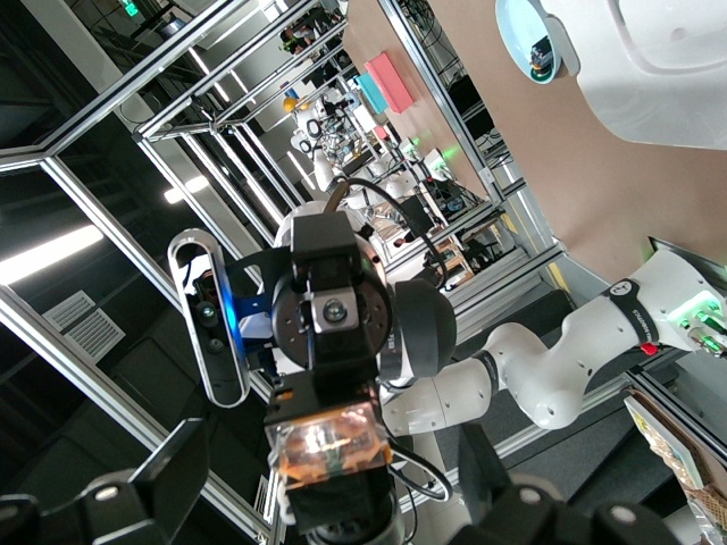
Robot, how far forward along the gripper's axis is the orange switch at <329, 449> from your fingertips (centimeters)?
Around 5.3 centimeters.
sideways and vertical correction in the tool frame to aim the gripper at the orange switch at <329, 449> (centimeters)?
Left 0.7 centimeters and down 3.4 centimeters.
